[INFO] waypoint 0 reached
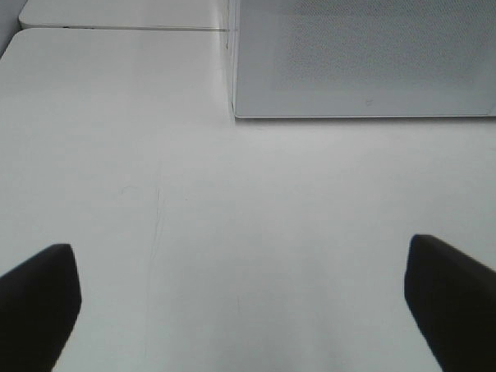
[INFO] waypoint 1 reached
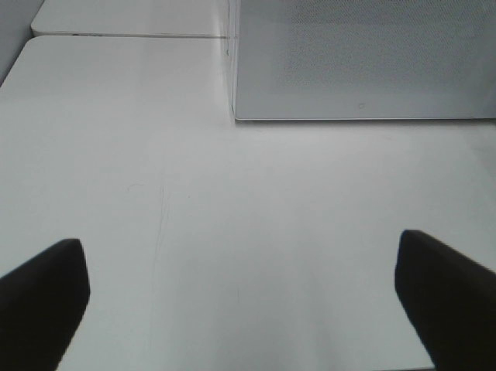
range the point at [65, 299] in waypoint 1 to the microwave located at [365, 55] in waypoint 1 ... 0.429 meters
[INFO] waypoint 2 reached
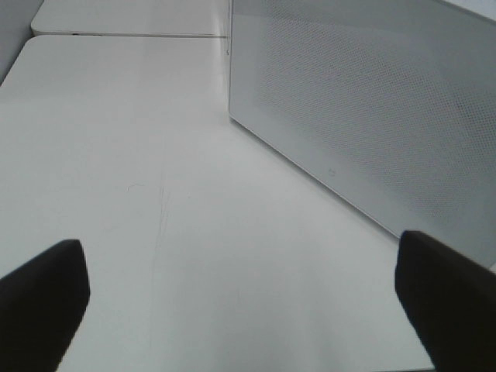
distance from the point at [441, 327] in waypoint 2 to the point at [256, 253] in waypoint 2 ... 0.303 meters
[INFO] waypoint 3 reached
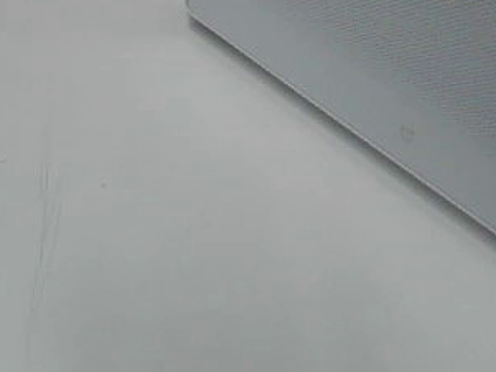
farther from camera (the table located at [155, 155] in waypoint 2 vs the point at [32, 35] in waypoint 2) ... the point at [32, 35] in waypoint 2
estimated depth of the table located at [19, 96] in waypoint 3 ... 0.478 meters
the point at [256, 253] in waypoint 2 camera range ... 0.396 meters
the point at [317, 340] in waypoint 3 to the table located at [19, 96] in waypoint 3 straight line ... 0.227 meters
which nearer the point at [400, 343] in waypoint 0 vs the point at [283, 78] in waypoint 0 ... the point at [400, 343] in waypoint 0
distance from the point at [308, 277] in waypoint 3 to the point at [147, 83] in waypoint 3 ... 0.162 meters
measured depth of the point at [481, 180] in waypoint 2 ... 0.296 meters
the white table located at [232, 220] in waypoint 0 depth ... 0.429 meters
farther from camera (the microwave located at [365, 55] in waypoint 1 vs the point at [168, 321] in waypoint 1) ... the microwave located at [365, 55] in waypoint 1
